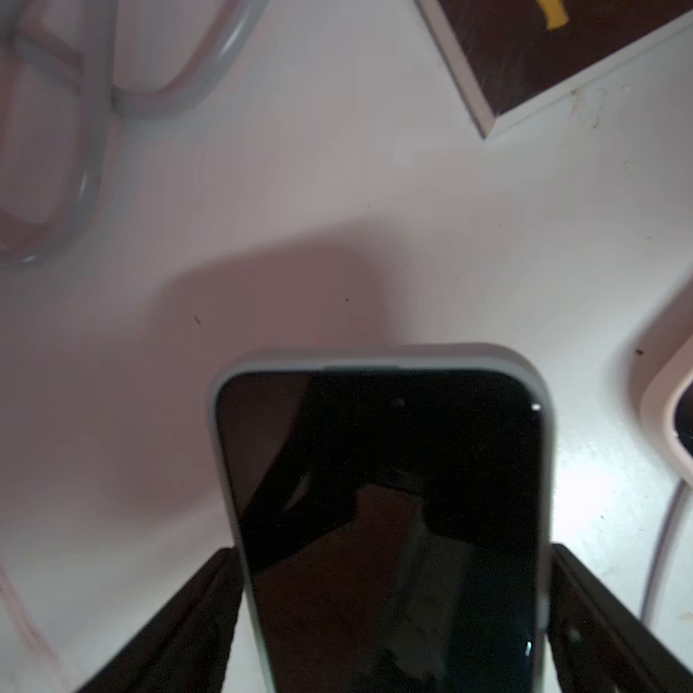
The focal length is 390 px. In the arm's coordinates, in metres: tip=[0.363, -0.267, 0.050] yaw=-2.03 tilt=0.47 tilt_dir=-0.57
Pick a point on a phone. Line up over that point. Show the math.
Phone: pixel (384, 455)
Where the gripper would land: (390, 563)
Offset right in the image ≈ -0.002 m
Offset up in the image ≈ 0.029 m
Image right, in the arm's axes = (cos(yaw), sin(yaw)) = (cos(-2.03), sin(-2.03)) = (-0.443, -0.896)
Image up, in the arm's axes = (-sin(yaw), cos(yaw)) = (0.896, -0.443)
Move = offset right * image right + offset up * image up = -0.002 * (-0.443, -0.896) + 0.029 * (0.896, -0.443) = (0.027, -0.011) m
Goal = tip + move = (0.363, -0.267) + (0.027, -0.011) = (0.390, -0.278) m
Length of the move = sqrt(0.027^2 + (-0.011)^2) = 0.029 m
Lined up before the move (within 0.02 m)? 0.029 >= 0.02, so no
